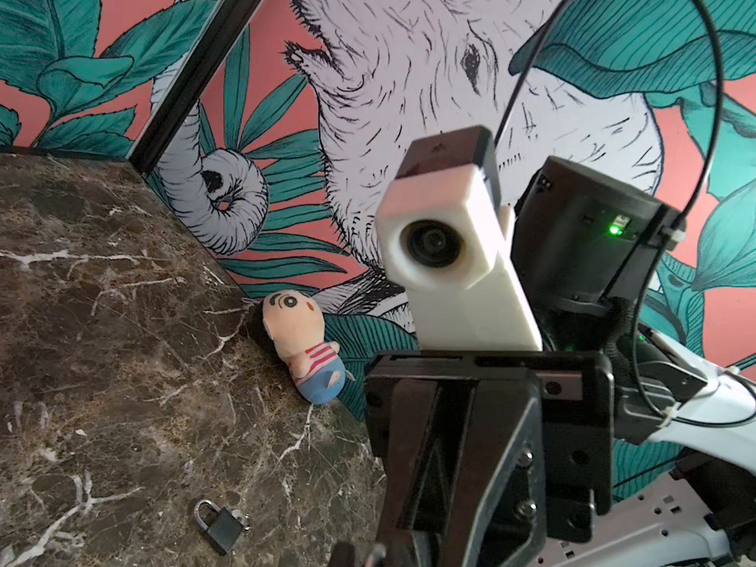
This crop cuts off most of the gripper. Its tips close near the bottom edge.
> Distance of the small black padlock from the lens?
39.2 centimeters
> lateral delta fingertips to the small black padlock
Left by 13.0 centimeters
